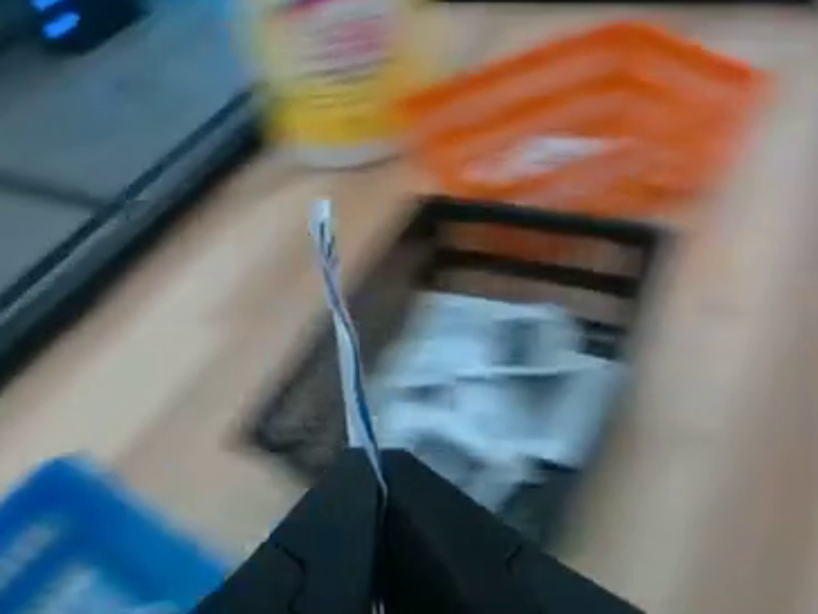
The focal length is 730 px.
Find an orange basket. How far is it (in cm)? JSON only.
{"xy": [592, 127], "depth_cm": 43.3}
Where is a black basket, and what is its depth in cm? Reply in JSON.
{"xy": [583, 266], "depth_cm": 30.6}
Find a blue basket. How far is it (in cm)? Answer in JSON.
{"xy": [68, 563], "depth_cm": 25.1}
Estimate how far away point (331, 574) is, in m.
0.067
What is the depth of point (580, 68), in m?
0.418
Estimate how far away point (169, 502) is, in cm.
30.9
